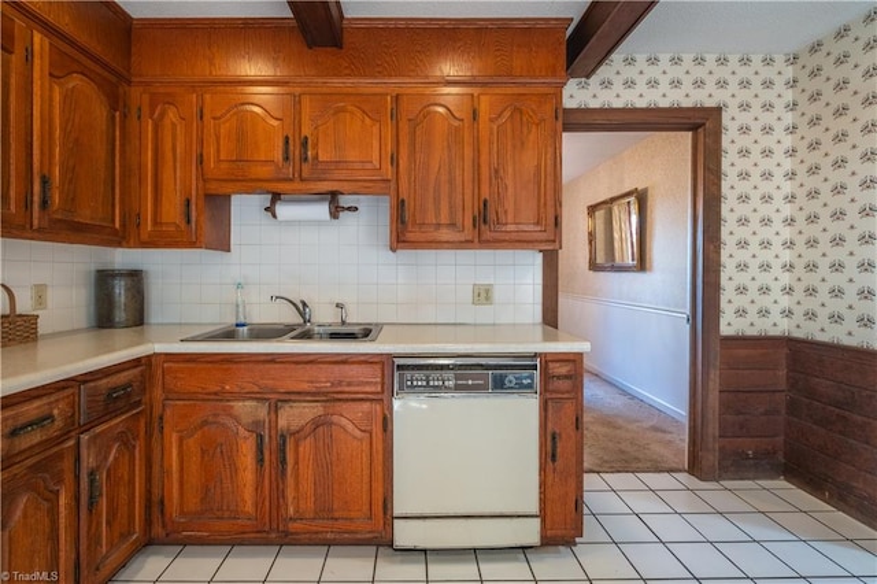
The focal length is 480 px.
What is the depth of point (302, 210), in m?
2.320
